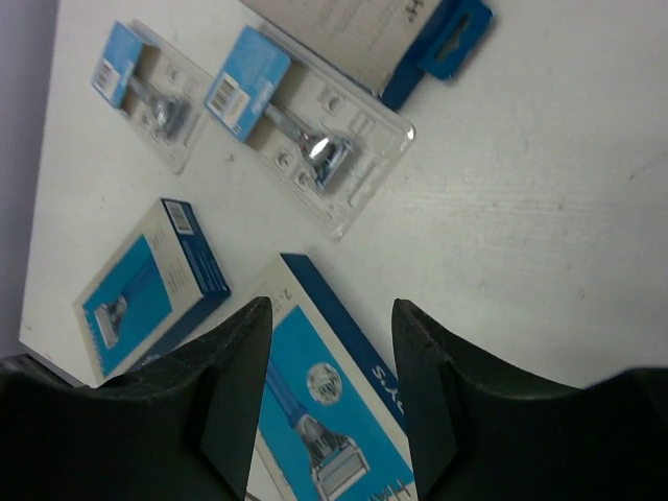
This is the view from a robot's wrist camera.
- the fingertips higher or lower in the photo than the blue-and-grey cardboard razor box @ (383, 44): lower
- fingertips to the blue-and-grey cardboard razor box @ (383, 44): 7.6 inches
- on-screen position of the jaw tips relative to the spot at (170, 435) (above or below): above
